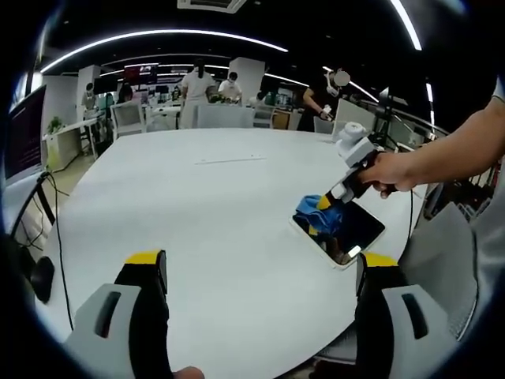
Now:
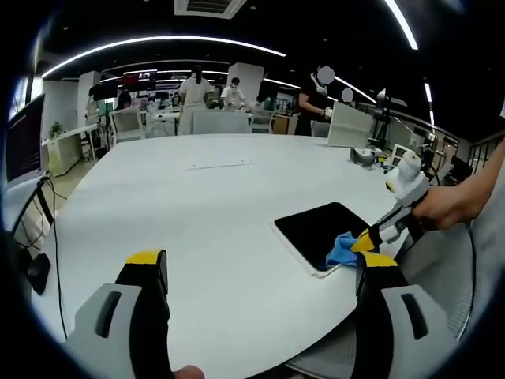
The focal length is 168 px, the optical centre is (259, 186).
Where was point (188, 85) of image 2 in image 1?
[190, 79]
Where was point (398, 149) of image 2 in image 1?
[400, 148]
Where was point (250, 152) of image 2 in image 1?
[257, 147]
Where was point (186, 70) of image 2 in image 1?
[187, 64]
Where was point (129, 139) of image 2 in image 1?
[130, 133]
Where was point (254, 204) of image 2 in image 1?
[269, 200]
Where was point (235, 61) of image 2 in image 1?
[236, 56]
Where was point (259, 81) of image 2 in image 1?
[260, 76]
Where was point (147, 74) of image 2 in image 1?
[149, 68]
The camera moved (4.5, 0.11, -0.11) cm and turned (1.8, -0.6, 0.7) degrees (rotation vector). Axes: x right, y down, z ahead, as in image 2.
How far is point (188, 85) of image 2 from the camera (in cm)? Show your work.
Match in image 1: (190, 79)
Lens distortion: too large to triangulate
Depth ≈ 209.2 cm
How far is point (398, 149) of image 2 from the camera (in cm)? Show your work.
Match in image 1: (400, 148)
Lens distortion: too large to triangulate
Depth ≈ 99.2 cm
